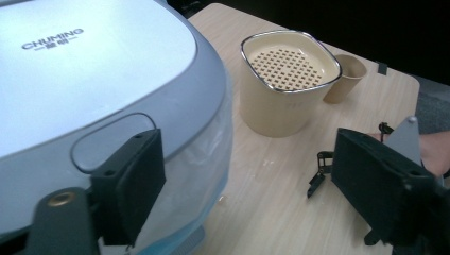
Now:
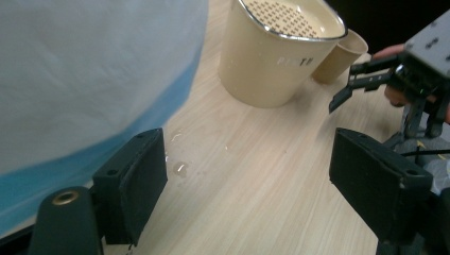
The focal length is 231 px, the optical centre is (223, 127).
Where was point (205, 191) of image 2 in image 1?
[243, 217]
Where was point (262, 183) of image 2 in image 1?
[287, 204]
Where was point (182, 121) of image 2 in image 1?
hidden
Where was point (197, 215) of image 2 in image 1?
[240, 236]
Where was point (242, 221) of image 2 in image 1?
[274, 237]
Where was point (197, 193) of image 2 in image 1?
[237, 219]
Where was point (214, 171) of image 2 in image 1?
[248, 199]
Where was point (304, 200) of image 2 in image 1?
[323, 214]
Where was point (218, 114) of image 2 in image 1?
[244, 149]
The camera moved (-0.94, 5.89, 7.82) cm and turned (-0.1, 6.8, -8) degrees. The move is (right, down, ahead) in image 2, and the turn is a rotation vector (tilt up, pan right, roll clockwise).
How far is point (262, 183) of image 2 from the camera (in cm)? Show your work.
Same point in image 1: (287, 204)
Lens distortion: small
Corrected for the turn = (287, 204) rotated by (0.1, -6.8, 8) degrees = (247, 208)
Parallax in y = 208 − 183 = 25 px
Pixels from centre = 208 − 127 = 81 px
Depth = (focal length × move down − pixels from centre × move ahead) ÷ parallax = (231 × 5.89 − 81 × 7.82) ÷ 25 = (1360.59 − 633.42) ÷ 25 = 727.17 ÷ 25 = 29.1 cm
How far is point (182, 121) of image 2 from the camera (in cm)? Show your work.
Same point in image 1: hidden, so can't triangulate
Depth ≈ 31.0 cm
